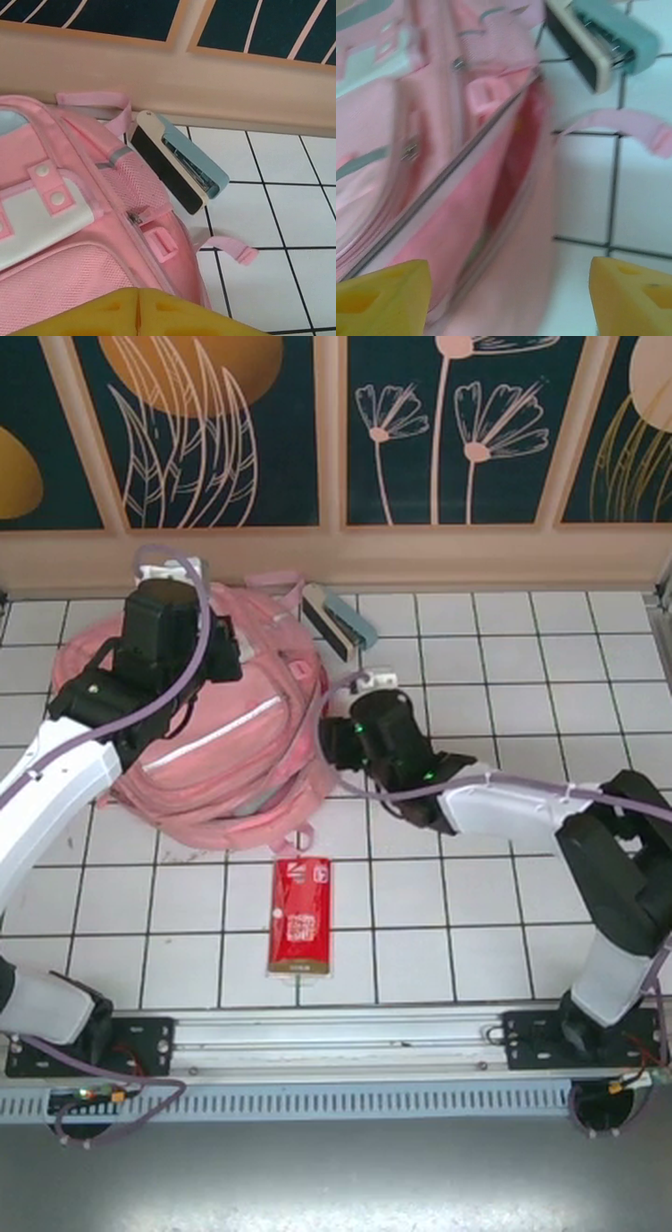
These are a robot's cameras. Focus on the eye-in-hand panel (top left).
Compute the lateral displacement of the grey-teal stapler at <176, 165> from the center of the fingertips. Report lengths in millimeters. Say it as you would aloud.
Fifty millimetres right
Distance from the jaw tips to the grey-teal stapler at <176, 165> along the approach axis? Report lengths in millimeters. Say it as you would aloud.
Three hundred thirty-eight millimetres
